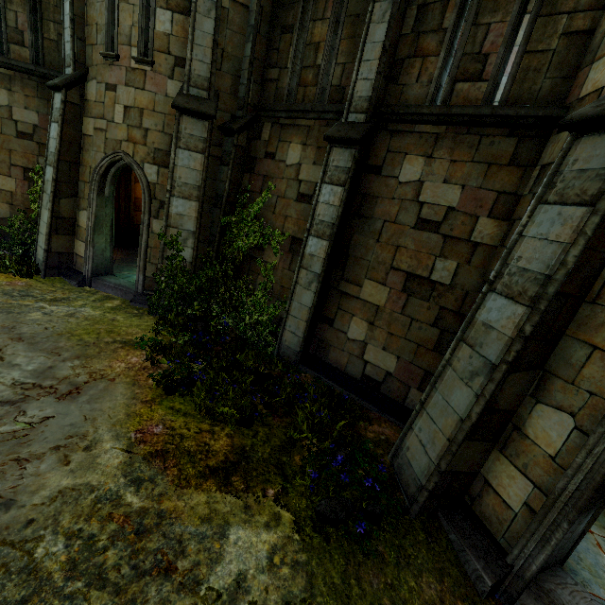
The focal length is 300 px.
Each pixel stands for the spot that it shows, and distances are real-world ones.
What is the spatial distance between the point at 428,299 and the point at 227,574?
5.17 m

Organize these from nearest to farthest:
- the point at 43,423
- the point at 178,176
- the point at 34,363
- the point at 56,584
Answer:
the point at 56,584 → the point at 43,423 → the point at 34,363 → the point at 178,176

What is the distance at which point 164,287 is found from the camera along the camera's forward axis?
316 inches

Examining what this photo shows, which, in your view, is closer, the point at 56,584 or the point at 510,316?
the point at 56,584

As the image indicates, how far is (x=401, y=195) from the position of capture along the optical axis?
6145 millimetres

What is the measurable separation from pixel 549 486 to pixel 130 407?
585 cm

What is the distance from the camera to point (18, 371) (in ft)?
16.9

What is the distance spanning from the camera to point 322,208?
259 inches

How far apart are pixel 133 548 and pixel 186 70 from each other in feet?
30.4

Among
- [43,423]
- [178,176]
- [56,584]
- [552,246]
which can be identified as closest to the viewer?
[56,584]

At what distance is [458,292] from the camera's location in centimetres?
562

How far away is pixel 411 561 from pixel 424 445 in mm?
1367

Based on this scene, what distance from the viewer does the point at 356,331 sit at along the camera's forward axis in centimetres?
684

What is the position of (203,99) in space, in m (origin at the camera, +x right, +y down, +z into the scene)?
(-2.47, -5.07, 7.57)

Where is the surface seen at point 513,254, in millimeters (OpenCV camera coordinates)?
(2713, -613, 3885)

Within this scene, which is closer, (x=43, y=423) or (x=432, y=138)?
(x=43, y=423)

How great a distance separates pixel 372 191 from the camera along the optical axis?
6.48 metres

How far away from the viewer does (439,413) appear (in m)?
4.32

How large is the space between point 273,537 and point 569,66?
7.80 m

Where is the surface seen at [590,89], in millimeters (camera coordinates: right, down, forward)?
(3988, -2954, 4191)

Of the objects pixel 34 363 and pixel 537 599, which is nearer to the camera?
pixel 537 599

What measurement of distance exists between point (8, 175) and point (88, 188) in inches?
148

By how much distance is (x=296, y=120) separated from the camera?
752cm
